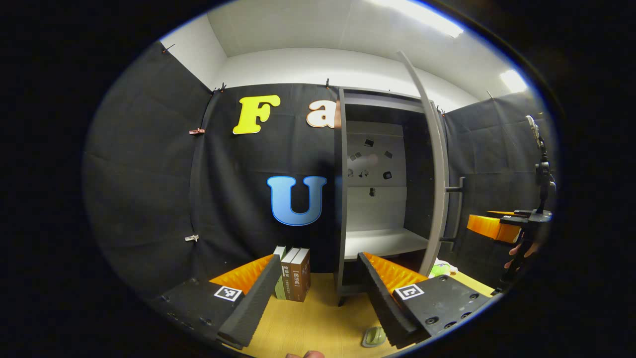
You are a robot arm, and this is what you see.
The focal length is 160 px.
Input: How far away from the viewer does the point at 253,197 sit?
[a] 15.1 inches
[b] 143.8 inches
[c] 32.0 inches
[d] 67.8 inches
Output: [c] 32.0 inches
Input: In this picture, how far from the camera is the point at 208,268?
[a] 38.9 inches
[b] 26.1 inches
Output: [b] 26.1 inches
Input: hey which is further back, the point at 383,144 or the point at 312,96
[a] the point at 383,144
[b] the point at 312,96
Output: [b] the point at 312,96
